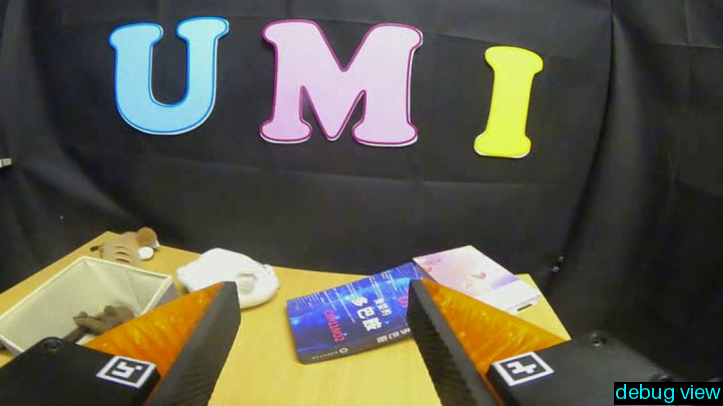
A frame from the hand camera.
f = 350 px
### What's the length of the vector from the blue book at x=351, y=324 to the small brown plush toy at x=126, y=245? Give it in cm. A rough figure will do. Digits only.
57

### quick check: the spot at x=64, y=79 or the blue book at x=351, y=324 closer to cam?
blue book at x=351, y=324

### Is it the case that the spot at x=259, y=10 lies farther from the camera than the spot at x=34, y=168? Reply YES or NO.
NO

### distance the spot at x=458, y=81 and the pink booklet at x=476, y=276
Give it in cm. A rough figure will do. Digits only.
49

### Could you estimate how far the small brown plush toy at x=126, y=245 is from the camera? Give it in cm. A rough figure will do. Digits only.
71

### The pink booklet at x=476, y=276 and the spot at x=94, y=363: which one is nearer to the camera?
spot at x=94, y=363

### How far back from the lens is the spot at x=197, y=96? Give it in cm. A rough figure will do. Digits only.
72

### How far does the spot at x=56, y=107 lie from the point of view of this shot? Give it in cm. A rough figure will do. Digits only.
70

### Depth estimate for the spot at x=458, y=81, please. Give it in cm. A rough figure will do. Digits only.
74

